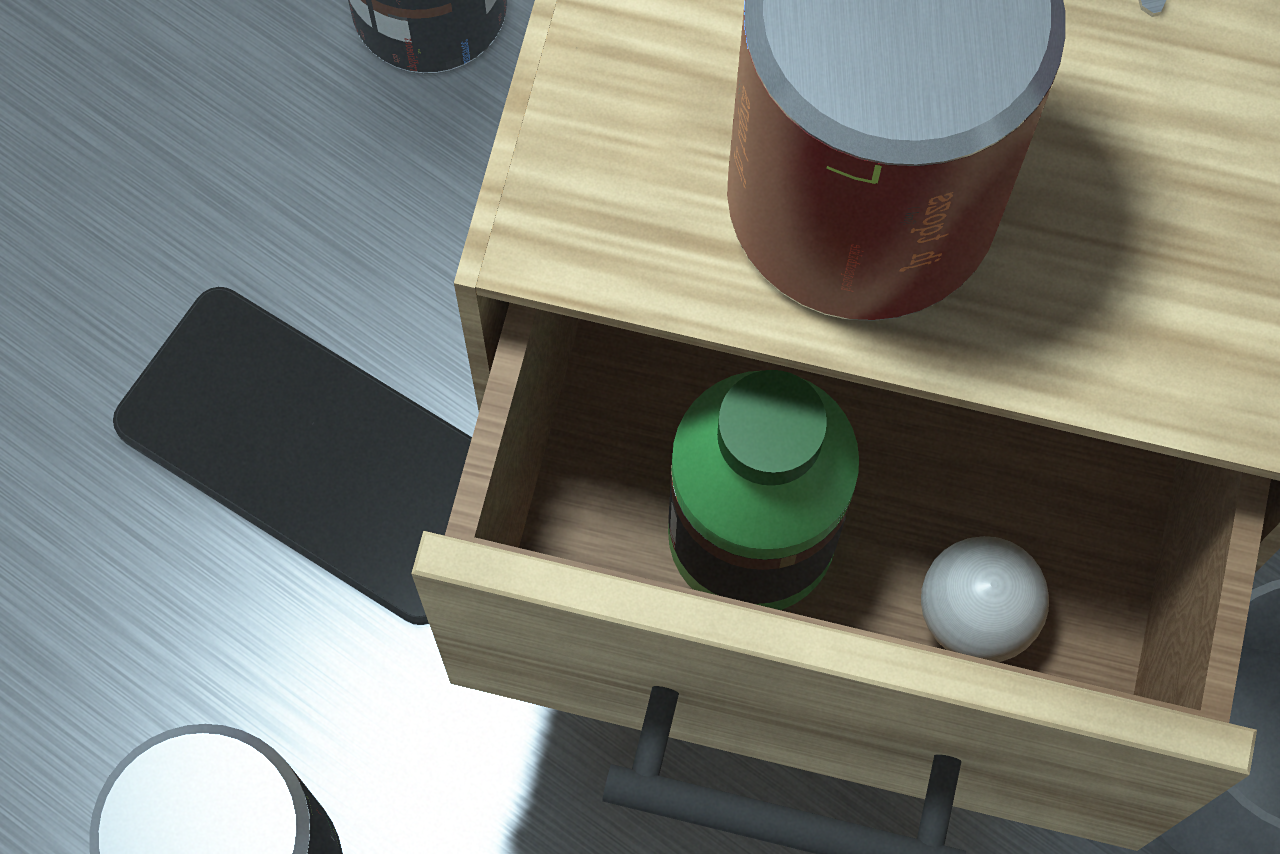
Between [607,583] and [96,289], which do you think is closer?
[607,583]

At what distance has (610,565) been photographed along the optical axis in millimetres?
778

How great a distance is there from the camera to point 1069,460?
789 millimetres

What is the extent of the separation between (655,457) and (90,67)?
36.2cm

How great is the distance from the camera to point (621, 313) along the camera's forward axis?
0.643m

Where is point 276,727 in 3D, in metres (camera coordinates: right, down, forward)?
(-0.140, 0.116, 0.926)

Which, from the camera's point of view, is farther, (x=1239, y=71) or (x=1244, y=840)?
(x=1244, y=840)

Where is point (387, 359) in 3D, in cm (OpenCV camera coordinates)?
(-10.2, -2.7, 97.2)

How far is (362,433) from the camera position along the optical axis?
3.128 feet

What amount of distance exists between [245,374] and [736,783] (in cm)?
25.4

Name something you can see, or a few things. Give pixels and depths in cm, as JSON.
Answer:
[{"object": "bottle", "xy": [760, 488], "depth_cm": 67.9}, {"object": "ball", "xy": [985, 598], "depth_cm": 73.5}]

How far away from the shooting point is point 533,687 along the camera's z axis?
73.9cm

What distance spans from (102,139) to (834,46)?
0.529 meters

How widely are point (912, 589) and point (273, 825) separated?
0.747ft

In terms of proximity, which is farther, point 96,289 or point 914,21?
point 96,289

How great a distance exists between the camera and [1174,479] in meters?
0.785

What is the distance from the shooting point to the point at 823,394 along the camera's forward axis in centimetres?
70.6

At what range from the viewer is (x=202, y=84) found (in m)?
1.009
